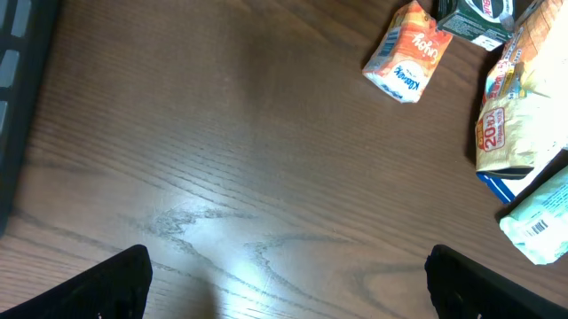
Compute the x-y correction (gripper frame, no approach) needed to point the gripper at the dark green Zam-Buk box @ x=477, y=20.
right: 160 millimetres, up: 72 millimetres
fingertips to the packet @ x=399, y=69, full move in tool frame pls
right: 97 millimetres, up: 34 millimetres, forward: 184 millimetres
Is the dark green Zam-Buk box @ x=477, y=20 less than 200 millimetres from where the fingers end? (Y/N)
N
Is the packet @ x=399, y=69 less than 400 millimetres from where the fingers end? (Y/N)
Y
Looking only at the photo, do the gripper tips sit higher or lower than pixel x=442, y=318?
higher
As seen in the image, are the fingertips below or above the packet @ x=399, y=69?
below
